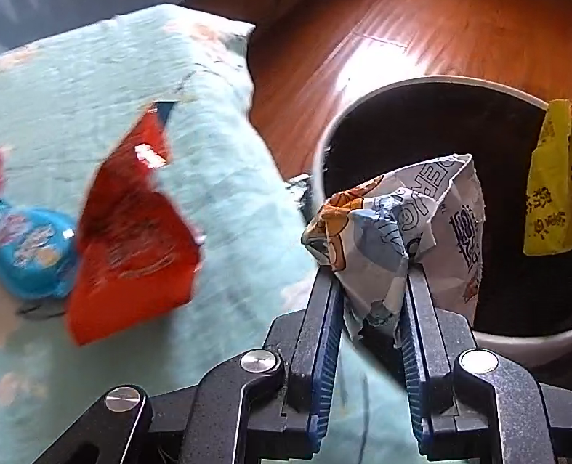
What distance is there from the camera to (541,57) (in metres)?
1.109

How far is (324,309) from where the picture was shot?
98 millimetres

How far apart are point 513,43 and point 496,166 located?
1.114 metres

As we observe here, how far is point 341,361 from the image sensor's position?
6.29 inches

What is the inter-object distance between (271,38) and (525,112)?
39.35 inches

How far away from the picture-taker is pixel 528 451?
5.4cm

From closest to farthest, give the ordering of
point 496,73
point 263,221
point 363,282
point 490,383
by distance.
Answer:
point 490,383 < point 363,282 < point 263,221 < point 496,73

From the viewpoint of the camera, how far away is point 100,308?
0.151 m

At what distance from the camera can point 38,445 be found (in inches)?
5.55

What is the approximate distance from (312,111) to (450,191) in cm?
88.9

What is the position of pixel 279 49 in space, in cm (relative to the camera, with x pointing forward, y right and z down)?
(111.4, -2.7, -47.7)

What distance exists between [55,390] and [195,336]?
64 mm

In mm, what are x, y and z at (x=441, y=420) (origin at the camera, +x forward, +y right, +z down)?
(69, 25, 33)

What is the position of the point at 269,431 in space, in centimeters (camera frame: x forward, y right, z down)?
(7.1, -0.4, 3.4)

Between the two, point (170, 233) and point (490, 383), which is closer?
point (490, 383)

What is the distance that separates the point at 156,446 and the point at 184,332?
0.096m

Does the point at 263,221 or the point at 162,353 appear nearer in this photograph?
the point at 162,353

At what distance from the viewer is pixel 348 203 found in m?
0.118

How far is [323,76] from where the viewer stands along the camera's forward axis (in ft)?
3.422

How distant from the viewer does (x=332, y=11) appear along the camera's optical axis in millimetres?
1243

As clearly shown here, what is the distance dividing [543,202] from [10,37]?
566mm

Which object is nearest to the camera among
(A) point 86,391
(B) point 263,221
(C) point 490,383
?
(C) point 490,383

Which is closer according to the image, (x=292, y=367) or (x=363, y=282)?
(x=292, y=367)
